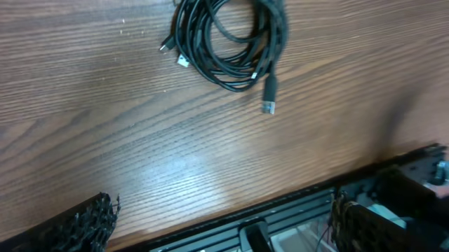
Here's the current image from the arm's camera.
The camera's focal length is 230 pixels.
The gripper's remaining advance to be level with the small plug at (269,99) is 6.3 inches.
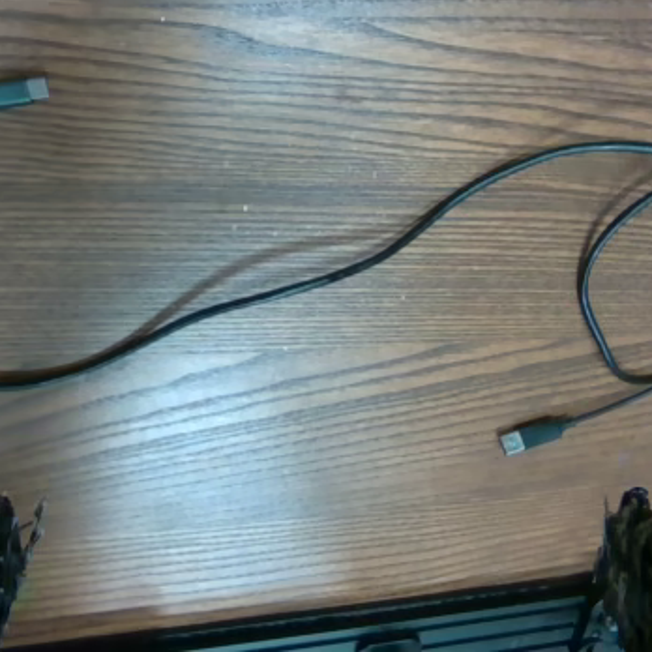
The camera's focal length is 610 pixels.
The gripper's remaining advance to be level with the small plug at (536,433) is 9.5 inches.
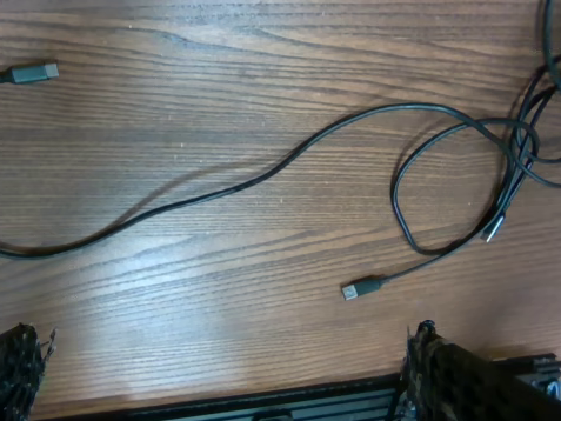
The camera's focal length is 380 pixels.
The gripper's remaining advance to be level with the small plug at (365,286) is 9.5 inches.
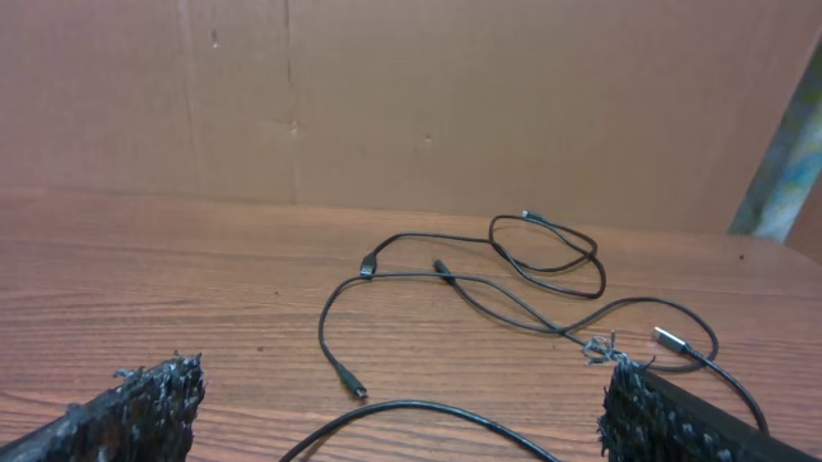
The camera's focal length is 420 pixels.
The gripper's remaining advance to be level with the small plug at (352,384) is 6.5 inches.
